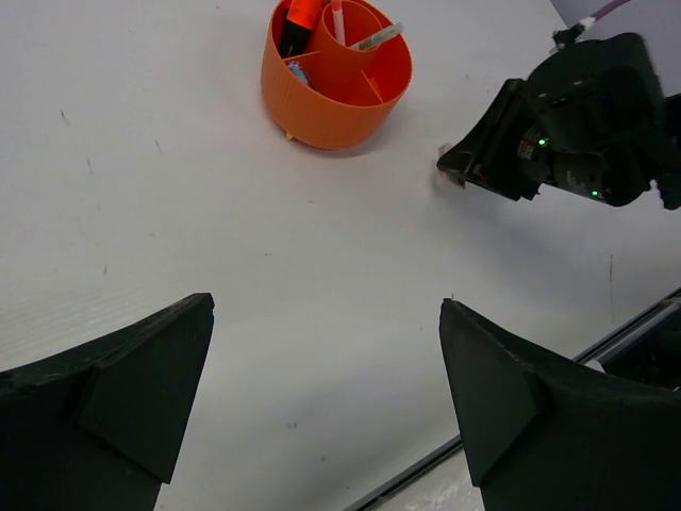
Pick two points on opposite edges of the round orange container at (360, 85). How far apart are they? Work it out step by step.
Real size ≈ 13.2 cm
Edges: (264, 52), (393, 106)
Apparent size = √((393 - 264)² + (106 - 52)²) = 140 px
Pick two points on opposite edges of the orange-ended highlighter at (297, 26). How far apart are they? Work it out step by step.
Real size ≈ 2.9 cm
Edges: (284, 21), (311, 32)
Apparent size = √((311 - 284)² + (32 - 21)²) = 29 px
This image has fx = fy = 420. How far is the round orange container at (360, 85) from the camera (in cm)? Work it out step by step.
Depth = focal length × real size / apparent size = 420 × 13.2 / 140 = 39.6 cm
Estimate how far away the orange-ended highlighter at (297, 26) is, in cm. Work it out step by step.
Depth = focal length × real size / apparent size = 420 × 2.9 / 29 = 42.0 cm
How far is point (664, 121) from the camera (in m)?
0.277
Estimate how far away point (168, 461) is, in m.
0.113
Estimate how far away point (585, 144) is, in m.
0.289
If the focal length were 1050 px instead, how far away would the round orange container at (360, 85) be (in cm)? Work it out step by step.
Depth = focal length × real size / apparent size = 1050 × 13.2 / 140 = 99.0 cm
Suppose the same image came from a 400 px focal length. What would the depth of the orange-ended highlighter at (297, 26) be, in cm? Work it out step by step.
Depth = focal length × real size / apparent size = 400 × 2.9 / 29 = 40.0 cm
